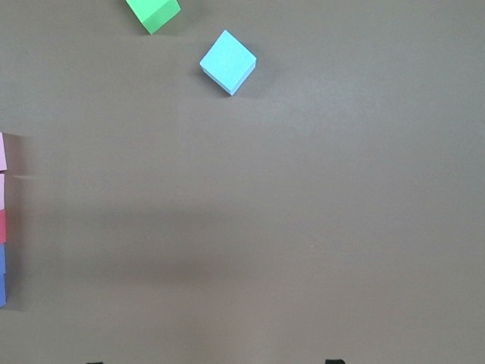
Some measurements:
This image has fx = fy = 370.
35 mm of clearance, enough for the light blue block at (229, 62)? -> no
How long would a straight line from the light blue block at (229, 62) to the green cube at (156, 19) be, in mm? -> 128 mm
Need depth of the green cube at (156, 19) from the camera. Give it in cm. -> 54.4 cm
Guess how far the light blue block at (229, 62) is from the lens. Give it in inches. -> 21.1 in
